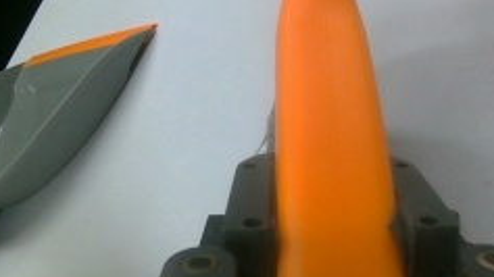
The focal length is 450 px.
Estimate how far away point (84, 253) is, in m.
0.22
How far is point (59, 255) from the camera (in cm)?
23.0
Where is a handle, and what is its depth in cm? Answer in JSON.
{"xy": [328, 123], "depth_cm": 8.9}
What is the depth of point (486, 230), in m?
0.11
